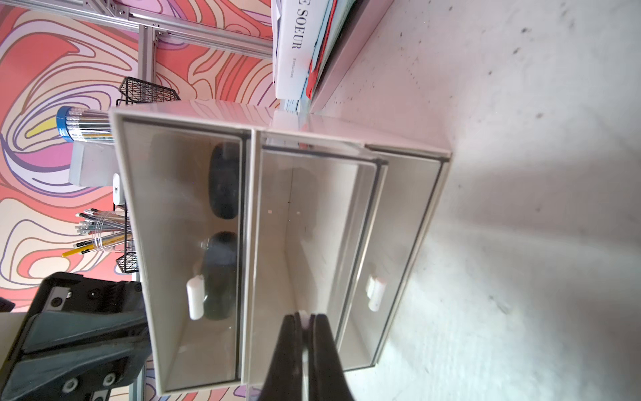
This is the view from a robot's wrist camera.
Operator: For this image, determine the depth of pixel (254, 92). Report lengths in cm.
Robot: 65.2 cm
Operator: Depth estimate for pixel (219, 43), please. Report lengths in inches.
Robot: 24.0 in
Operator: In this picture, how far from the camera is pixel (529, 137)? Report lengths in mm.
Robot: 81 mm
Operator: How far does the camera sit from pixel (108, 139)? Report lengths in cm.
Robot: 45.9 cm
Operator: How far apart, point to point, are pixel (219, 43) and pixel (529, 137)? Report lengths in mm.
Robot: 725 mm
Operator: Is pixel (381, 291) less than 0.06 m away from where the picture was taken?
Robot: no
